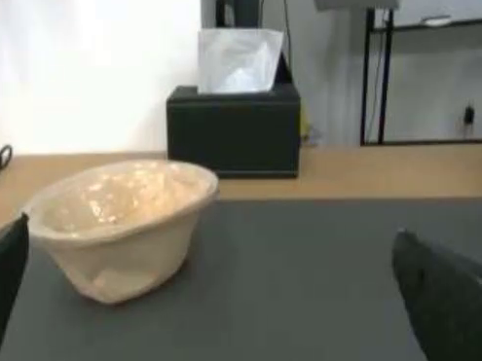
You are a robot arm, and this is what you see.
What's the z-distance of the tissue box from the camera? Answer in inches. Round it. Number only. 28
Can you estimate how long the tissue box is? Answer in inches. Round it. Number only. 8
